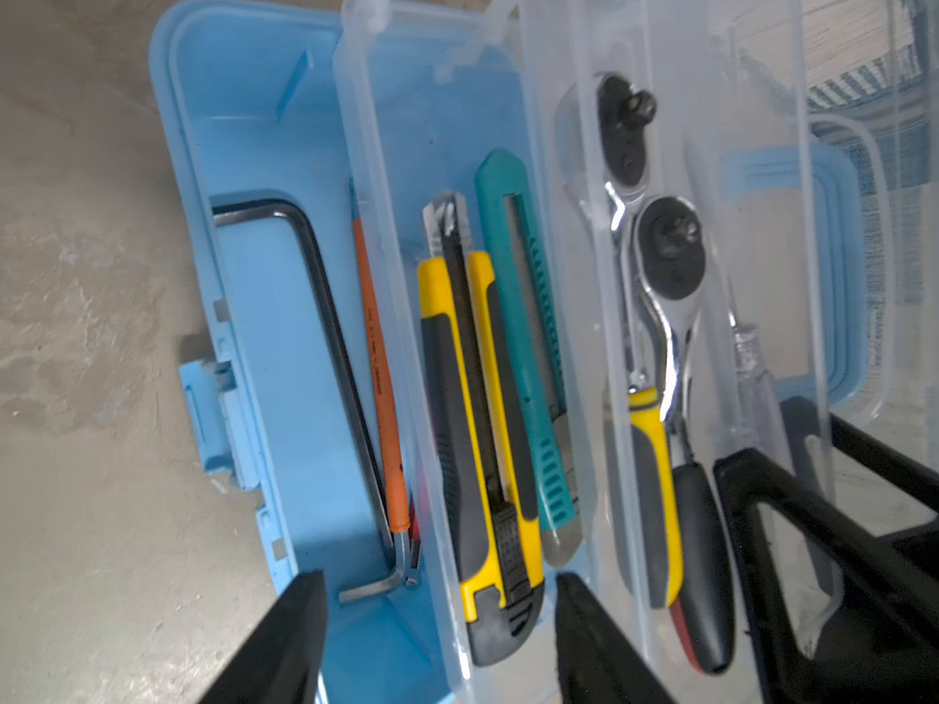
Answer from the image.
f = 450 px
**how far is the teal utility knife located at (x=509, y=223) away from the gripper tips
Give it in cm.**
The fingertips are 12.8 cm from the teal utility knife located at (x=509, y=223).

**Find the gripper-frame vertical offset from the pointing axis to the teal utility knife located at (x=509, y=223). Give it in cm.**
In the end effector's frame, the vertical correction needed to align with the teal utility knife located at (x=509, y=223) is 4.8 cm up.

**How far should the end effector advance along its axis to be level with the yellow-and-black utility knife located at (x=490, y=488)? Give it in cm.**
Approximately 6.5 cm.

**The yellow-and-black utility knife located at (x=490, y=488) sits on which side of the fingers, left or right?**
Right!

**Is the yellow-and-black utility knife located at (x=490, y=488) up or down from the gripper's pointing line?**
In the gripper's own frame, the vertical direction toward the yellow-and-black utility knife located at (x=490, y=488) is down.

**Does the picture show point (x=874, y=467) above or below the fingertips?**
Point (x=874, y=467) appears above the fingertips in the picture.

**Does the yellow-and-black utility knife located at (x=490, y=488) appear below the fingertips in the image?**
No.

